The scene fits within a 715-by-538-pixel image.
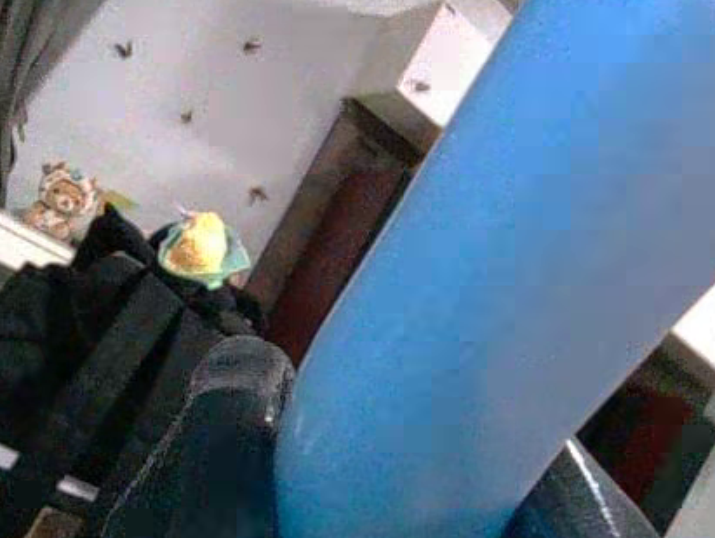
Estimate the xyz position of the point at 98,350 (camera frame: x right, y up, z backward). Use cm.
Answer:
(-23.1, -7.3, -60.9)

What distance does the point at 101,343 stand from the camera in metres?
0.617

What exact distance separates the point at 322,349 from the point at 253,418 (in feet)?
0.043

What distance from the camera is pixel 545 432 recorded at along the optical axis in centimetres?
6.2

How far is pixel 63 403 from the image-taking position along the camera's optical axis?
58.7cm

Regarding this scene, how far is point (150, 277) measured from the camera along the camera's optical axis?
0.640 metres

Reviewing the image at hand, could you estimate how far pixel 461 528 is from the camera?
65 mm

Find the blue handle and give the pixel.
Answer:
(519, 244)

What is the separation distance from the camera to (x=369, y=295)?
0.062m

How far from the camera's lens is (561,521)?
62mm

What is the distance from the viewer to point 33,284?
2.373 feet

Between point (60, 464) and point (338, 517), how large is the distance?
0.595 m

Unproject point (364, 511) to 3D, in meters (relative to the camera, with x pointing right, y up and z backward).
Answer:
(0.001, -0.021, -0.061)

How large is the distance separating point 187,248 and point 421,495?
0.638 meters
